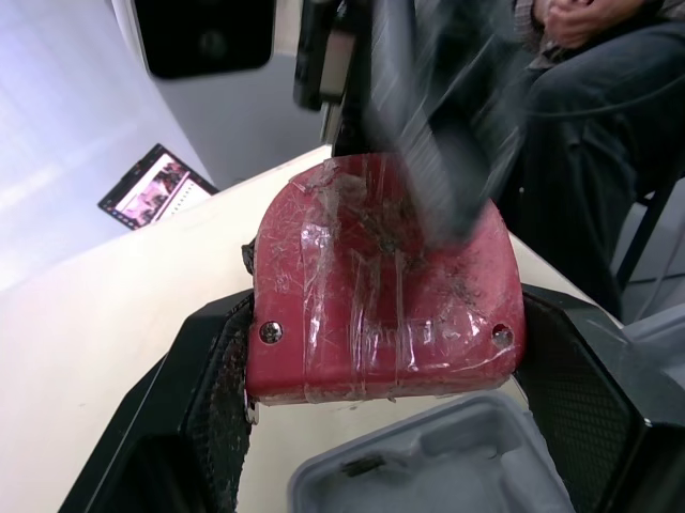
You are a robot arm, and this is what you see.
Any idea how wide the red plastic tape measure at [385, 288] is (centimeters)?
5 centimeters

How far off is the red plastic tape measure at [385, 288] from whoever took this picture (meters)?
0.09 meters

